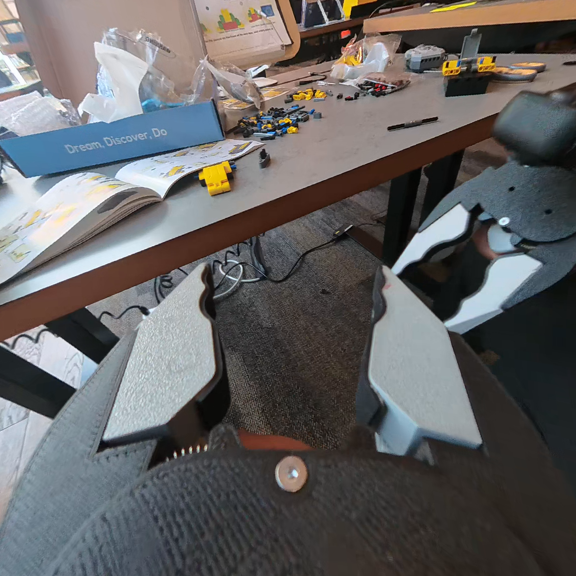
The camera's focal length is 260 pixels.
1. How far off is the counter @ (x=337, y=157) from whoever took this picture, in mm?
The counter @ (x=337, y=157) sits about 323 mm away.
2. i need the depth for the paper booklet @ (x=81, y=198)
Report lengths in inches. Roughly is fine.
11 in.
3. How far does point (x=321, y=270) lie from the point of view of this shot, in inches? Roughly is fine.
47 in or so.
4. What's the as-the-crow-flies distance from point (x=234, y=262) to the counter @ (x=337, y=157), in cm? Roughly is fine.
104 cm
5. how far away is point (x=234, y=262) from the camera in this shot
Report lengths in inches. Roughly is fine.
It's roughly 52 in from the lens.
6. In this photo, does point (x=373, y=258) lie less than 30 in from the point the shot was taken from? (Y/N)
N.
